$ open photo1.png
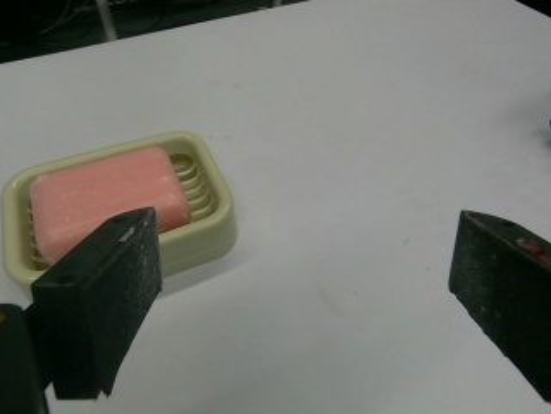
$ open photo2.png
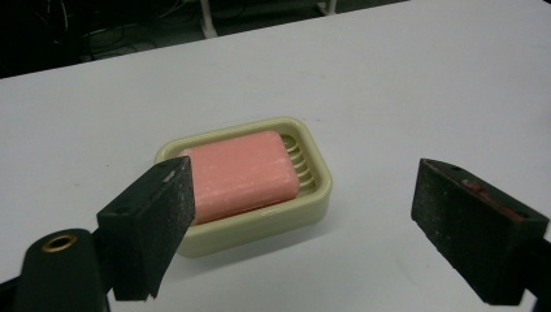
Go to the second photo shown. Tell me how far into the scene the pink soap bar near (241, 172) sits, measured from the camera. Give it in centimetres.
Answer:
19.0 centimeters.
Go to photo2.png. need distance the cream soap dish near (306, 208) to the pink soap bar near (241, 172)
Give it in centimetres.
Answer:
5.1 centimeters.
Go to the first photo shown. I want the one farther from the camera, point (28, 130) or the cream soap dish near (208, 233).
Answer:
Point (28, 130).
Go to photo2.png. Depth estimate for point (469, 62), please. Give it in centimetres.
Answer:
34.5 centimeters.
